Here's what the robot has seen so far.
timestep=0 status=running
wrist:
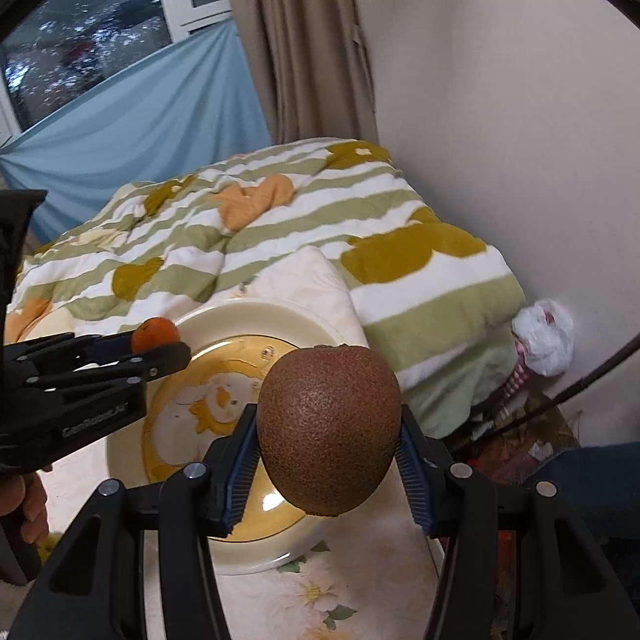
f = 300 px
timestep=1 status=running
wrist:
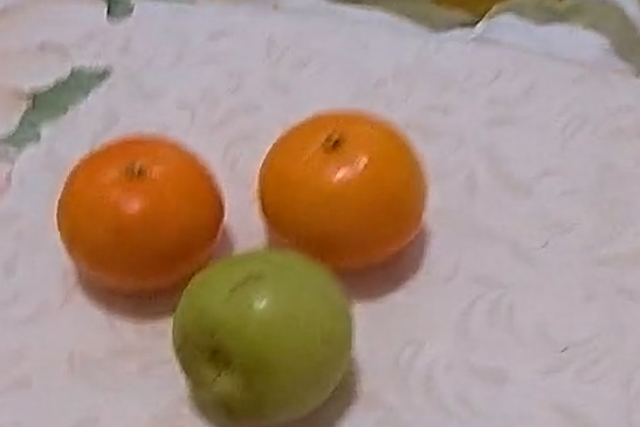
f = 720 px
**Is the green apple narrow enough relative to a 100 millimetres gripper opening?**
yes

